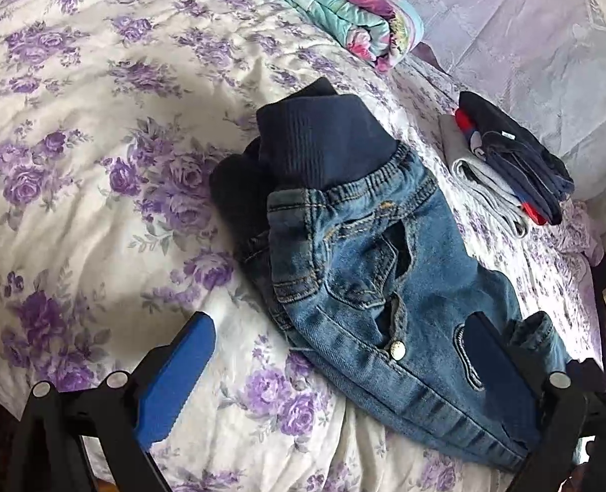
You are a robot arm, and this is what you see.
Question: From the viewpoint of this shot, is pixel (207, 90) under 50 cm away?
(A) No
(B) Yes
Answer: B

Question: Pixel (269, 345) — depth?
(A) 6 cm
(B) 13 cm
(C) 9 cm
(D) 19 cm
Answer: B

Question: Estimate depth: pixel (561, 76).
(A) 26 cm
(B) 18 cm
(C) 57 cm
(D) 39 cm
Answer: C

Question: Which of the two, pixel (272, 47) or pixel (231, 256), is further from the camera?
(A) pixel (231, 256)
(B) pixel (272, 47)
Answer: B

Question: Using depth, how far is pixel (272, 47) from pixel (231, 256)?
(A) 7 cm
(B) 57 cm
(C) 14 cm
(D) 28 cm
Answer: D

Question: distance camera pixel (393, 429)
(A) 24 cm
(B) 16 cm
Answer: B

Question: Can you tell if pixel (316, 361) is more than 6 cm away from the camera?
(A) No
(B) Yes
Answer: B

